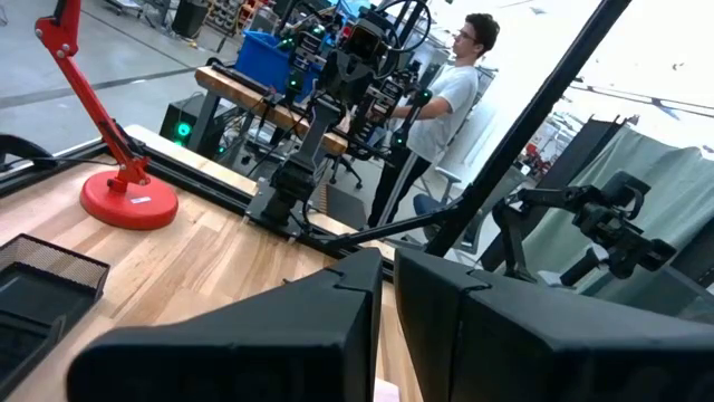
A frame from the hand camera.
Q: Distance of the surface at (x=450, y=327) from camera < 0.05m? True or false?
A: false
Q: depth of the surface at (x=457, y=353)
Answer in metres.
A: 0.063m
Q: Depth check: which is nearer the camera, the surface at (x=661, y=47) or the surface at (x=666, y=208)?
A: the surface at (x=666, y=208)
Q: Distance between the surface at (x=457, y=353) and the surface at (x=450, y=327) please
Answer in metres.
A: 0.005m
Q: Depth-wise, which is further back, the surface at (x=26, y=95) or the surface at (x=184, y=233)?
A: the surface at (x=26, y=95)
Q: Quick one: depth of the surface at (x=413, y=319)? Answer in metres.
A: 0.083m
